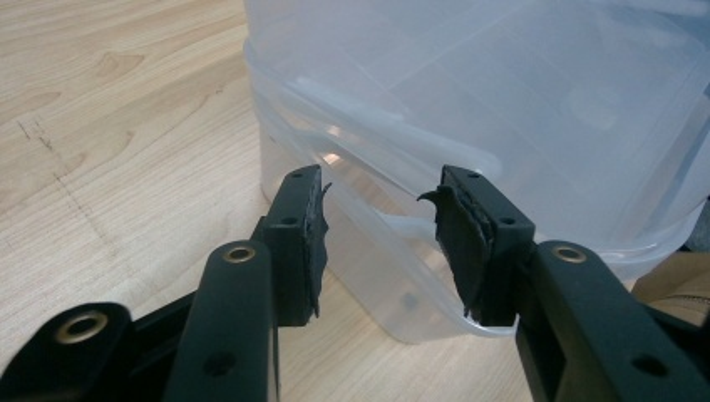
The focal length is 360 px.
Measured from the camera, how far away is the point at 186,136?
275 millimetres

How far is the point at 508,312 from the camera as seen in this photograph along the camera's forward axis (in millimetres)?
85

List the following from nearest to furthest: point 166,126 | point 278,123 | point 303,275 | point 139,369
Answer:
point 139,369
point 303,275
point 278,123
point 166,126

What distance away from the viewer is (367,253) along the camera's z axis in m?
0.208

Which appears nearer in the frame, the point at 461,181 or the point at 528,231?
the point at 528,231

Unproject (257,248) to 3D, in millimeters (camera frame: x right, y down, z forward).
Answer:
(-20, 10, 75)

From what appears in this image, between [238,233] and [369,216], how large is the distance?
12.3 cm

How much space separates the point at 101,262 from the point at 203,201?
71 millimetres

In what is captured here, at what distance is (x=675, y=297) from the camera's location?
0.287m

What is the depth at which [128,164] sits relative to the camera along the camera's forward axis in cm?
25.5

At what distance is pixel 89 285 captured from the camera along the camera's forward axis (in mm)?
217

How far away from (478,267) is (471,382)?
0.197m

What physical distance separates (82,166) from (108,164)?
0.015 meters

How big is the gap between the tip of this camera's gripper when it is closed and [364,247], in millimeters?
102

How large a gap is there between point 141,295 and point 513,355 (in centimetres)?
25.2

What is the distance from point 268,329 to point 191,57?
1.035ft

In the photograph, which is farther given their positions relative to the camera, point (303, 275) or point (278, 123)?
point (278, 123)

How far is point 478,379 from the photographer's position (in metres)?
0.245

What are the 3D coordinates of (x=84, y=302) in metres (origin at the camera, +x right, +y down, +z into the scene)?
(-0.160, 0.060, 0.213)

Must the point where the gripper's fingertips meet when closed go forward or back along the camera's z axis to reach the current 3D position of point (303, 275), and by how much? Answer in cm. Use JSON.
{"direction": "back", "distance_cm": 2.6}

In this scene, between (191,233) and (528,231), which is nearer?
(528,231)

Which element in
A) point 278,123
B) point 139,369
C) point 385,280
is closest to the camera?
point 139,369

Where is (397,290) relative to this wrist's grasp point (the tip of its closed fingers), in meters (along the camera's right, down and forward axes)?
(0.020, 0.056, 0.100)

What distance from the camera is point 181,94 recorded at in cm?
29.0

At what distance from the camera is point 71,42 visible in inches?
11.31

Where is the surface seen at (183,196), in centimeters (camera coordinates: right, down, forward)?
(-12.0, -0.3, 25.4)

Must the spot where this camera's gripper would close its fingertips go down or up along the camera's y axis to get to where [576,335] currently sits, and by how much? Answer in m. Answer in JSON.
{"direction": "down", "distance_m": 0.025}
